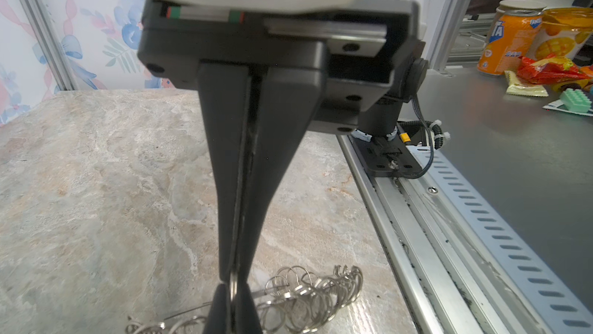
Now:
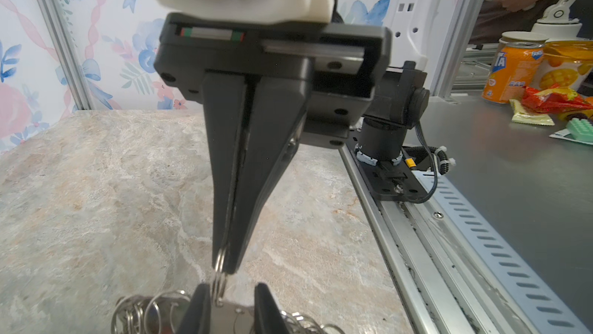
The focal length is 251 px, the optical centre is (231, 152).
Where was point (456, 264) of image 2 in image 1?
[450, 239]
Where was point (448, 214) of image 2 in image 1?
[442, 188]
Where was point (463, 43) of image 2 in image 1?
[461, 10]
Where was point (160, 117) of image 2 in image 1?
[148, 96]
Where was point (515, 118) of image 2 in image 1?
[510, 90]
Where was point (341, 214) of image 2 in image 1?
[335, 192]
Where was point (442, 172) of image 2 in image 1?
[436, 146]
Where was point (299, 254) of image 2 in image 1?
[293, 234]
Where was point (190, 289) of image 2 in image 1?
[182, 274]
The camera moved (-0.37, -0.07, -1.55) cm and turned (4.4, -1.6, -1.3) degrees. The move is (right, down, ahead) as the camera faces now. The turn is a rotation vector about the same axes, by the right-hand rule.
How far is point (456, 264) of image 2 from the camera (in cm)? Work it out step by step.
Match in image 1: (450, 239)
Lens distortion: small, but non-square pixels can throw off triangulation
Estimated depth: about 26.7 cm
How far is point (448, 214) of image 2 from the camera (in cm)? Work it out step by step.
Match in image 1: (442, 188)
Lens distortion: small
Corrected for the turn = (442, 188) rotated by (-4.4, 1.6, 1.3) degrees = (456, 214)
Disparity in x = 456 - 448 = 8 px, too small to triangulate
Estimated depth: about 32.3 cm
